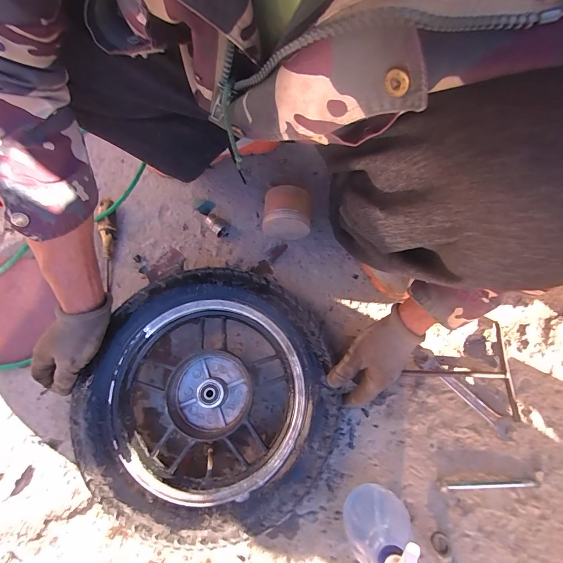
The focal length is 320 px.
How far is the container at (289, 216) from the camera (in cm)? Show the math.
Edges: (286, 184), (286, 240)
Actual size across the line of sight ≈ 9.9 cm
Apparent size = 240 - 184 = 56 px
Distance = focal length × actual size / apparent size = 320 × 9.9 / 56 = 56.6 cm
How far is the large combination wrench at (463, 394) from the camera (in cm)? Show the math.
Edges: (424, 352), (520, 417)
Actual size across the line of sight ≈ 18.5 cm
Apparent size = √((520 - 424)² + (417 - 352)²) = 116 px
Distance = focal length × actual size / apparent size = 320 × 18.5 / 116 = 51.0 cm
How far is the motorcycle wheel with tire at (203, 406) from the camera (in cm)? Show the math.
Edges: (205, 266), (203, 544)
Actual size across the line of sight ≈ 41.5 cm
Apparent size = √((205 - 203)² + (544 - 266)²) = 278 px
Distance = focal length × actual size / apparent size = 320 × 41.5 / 278 = 47.8 cm
